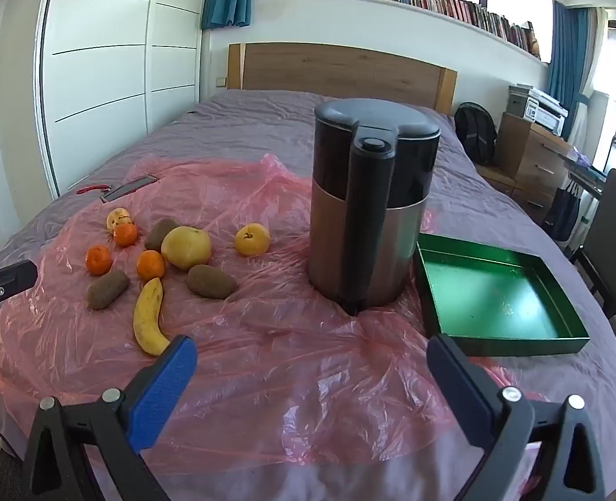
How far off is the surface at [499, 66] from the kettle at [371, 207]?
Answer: ~2.127 meters
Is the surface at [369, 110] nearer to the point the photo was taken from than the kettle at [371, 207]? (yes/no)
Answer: no
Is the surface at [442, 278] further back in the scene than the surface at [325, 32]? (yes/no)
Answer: no
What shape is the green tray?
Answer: The green tray is rectangular with low raised sides.
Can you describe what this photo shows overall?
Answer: The photo shows a bedroom with a large bed covered in a greyish-purple sheet, with a thin pink plastic sheet spread over part of it. Several fruits, a big dark and metallic container with a handle, and a green tray sit on the bed, and gripper fingers reach in from the bottom. Behind the bed are a wooden headboard, a shelf of books, a white wardrobe and a desk area with a printer.
